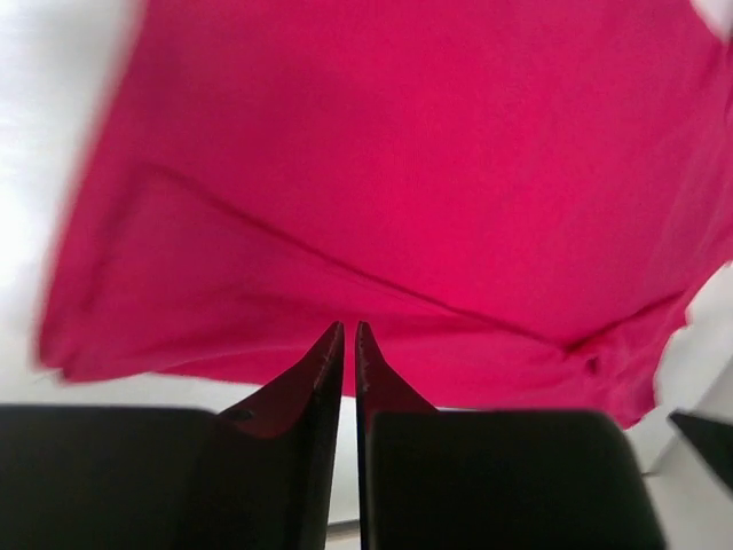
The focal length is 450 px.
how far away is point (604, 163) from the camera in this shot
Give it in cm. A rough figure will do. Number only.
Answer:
33
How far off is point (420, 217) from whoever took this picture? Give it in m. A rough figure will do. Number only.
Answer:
0.27
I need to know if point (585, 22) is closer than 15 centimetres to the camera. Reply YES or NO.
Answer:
NO
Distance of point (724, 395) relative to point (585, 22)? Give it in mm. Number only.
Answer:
718
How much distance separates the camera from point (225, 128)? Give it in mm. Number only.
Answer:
194
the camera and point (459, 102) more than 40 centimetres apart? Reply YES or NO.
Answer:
NO
